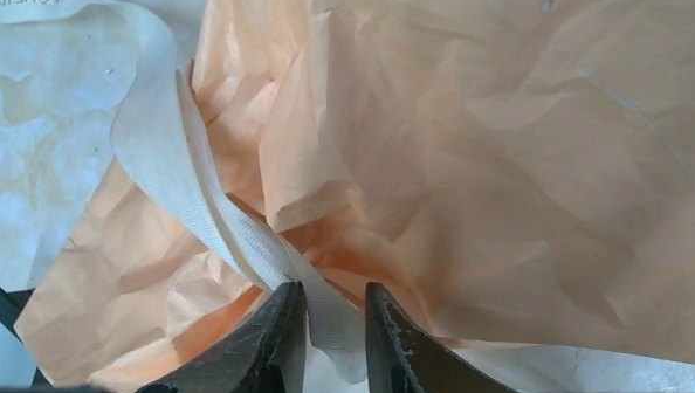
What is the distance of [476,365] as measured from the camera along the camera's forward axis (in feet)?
0.591

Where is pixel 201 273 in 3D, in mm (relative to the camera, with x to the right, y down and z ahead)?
(-46, 24, 159)

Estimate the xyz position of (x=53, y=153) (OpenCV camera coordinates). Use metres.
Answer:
(-0.159, -0.023, 0.273)

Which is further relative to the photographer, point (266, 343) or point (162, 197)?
point (162, 197)

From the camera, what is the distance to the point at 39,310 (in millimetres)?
211

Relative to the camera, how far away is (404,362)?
86 mm

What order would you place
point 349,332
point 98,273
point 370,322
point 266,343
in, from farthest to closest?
point 98,273 → point 349,332 → point 370,322 → point 266,343

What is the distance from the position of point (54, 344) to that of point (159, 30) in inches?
5.41

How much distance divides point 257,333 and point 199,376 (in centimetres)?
2.1

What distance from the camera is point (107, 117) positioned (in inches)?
10.03

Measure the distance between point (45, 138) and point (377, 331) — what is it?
0.792 feet

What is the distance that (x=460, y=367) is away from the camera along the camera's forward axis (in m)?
0.085

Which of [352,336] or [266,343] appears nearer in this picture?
[266,343]

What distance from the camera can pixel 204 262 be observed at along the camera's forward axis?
160 mm

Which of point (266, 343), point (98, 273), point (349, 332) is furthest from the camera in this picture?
point (98, 273)

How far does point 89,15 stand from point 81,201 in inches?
3.73

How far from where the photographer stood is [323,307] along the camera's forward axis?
152mm

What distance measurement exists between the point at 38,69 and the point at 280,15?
0.198 metres

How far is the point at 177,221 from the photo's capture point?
0.191 m

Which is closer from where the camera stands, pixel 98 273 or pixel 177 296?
pixel 177 296

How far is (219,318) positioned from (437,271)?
0.070 meters

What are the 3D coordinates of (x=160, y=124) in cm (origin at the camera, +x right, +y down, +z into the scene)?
(-5.7, -2.2, 15.5)

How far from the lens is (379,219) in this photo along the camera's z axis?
152 millimetres
